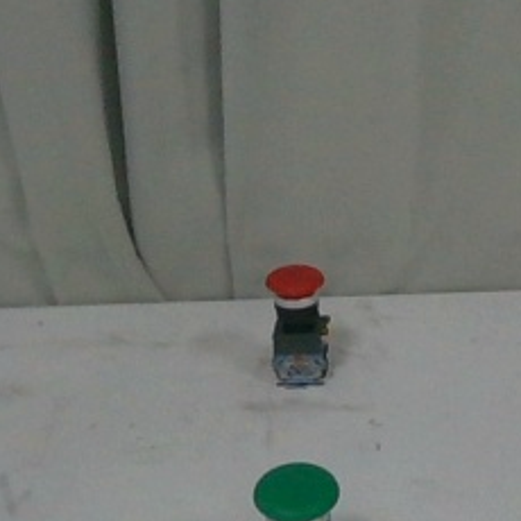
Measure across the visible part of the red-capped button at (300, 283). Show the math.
Actual span ~ 3.7 cm
Opposite edges: (266, 283), (322, 283)
Span in pixels = 322 - 266 = 56 px
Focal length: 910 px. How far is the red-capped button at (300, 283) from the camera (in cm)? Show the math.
Depth = focal length * actual span / span in pixels = 910 * 3.7 / 56 = 60.1 cm
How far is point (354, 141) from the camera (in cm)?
64.2
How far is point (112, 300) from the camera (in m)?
0.729
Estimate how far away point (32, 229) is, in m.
0.680
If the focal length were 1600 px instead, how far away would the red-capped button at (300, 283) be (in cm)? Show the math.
Depth = focal length * actual span / span in pixels = 1600 * 3.7 / 56 = 105.7 cm
